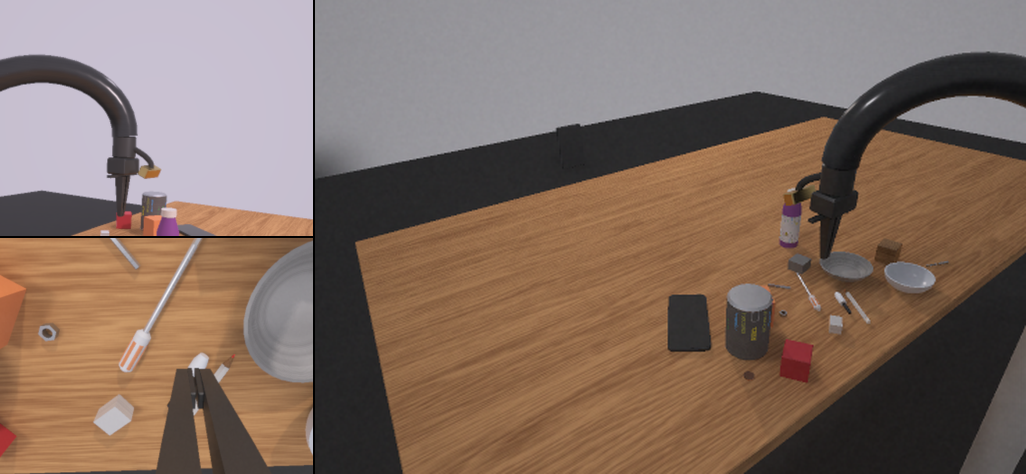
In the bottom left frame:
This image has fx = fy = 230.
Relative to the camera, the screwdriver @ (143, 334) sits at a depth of 7.2 inches.
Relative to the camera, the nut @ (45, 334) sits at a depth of 7.8 inches.
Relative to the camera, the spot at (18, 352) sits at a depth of 8.3 inches.
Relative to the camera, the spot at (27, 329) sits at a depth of 7.9 inches.
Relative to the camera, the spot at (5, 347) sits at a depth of 8.3 inches.
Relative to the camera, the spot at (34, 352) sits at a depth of 8.3 inches.
